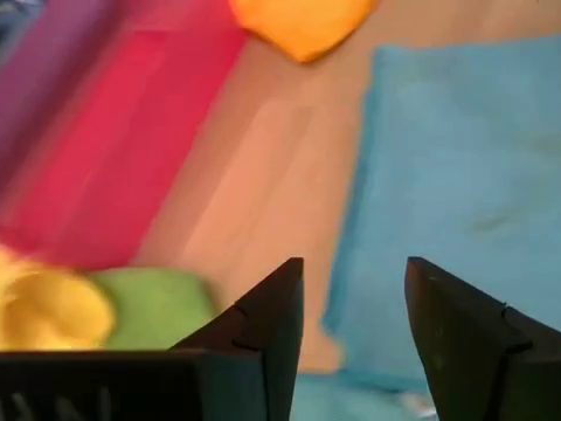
nearest pick (the point at (448, 219), the point at (98, 62)):
point at (448, 219)
the point at (1, 200) vs the point at (221, 214) nearer camera:
point at (221, 214)
the point at (261, 234) distance from lens (centimetres):
25.4
depth at the point at (103, 345) (centimetres):
24.7
3D dist the point at (1, 200) to the point at (98, 62) (centimetres):
16.5
est. distance the point at (103, 345) to the point at (261, 234) (centimetres):
12.0
the point at (417, 96) camera distance (centimetres):
24.8
the point at (221, 214) distance from the point at (417, 96) (centimetres):
15.8
